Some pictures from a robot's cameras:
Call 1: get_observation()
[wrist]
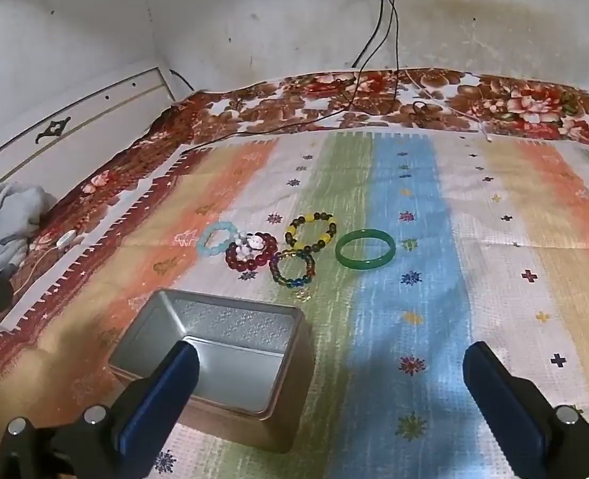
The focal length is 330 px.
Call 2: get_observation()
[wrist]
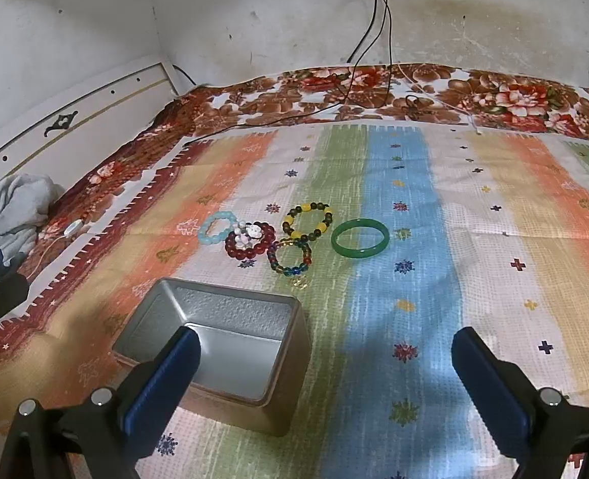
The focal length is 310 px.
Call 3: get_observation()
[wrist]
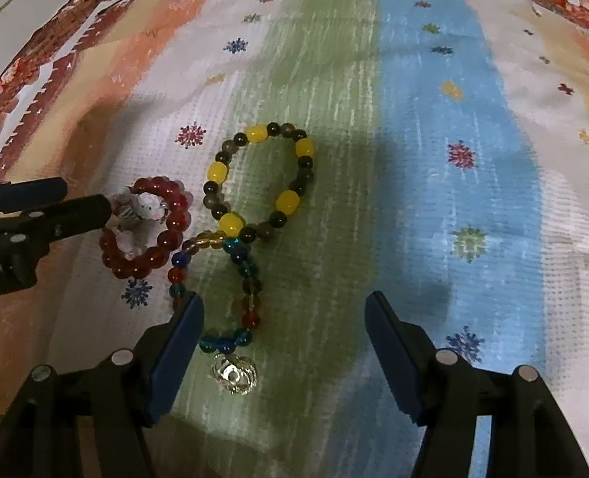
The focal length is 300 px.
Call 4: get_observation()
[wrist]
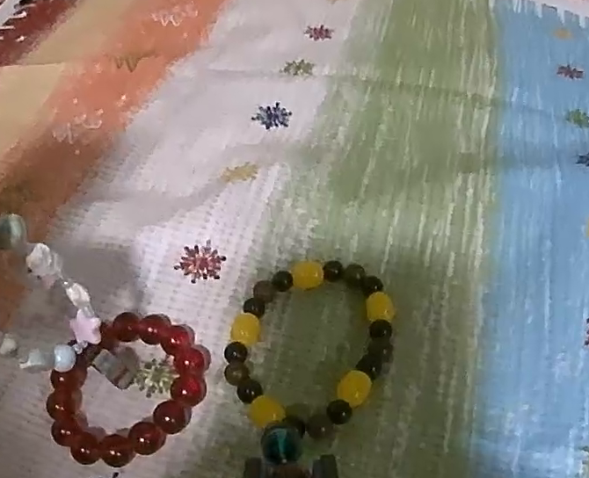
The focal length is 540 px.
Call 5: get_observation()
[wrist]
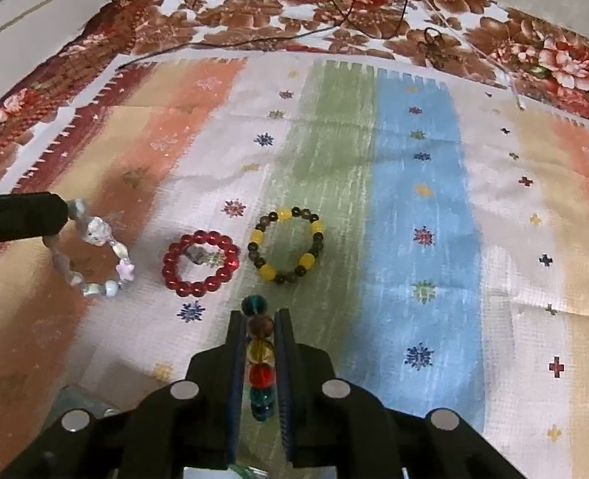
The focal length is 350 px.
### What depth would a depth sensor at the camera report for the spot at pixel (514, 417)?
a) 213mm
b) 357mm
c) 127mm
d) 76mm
a)

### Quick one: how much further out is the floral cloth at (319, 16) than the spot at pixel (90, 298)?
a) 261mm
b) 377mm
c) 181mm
b)

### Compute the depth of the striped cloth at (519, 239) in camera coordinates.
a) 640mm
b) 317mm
b)

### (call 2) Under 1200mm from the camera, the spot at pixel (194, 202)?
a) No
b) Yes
b)

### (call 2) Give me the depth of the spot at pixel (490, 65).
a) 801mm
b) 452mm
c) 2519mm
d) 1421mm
a)

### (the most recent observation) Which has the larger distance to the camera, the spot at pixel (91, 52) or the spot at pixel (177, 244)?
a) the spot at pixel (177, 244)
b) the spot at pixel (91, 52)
b)

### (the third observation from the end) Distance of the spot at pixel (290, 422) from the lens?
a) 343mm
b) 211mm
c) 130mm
c)

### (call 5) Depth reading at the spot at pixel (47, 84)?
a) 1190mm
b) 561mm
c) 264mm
b)

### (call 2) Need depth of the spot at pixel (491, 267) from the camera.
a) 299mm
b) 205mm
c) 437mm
a)

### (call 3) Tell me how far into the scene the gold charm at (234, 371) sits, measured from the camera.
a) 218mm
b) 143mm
b)

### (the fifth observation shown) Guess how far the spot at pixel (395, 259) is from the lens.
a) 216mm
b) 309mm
b)

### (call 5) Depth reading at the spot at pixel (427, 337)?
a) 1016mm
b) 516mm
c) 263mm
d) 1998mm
c)

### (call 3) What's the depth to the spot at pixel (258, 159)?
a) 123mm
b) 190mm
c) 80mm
b)

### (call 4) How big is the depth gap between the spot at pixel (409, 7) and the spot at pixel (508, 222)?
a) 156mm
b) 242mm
a)

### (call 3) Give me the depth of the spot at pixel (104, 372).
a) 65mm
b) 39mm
a)

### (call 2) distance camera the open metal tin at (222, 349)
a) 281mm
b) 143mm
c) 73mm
a)

